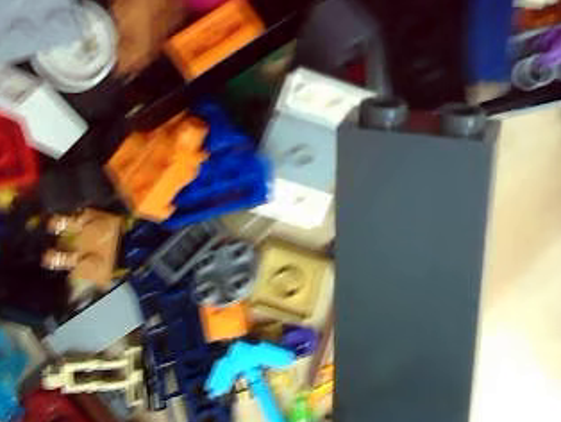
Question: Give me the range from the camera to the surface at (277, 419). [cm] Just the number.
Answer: 21.3

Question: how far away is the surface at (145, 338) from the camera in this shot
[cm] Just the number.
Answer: 20.6

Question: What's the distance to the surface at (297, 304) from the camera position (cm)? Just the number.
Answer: 20.4

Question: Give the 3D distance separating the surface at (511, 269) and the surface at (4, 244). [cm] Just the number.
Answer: 17.1

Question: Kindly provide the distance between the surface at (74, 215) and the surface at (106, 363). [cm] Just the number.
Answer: 5.0

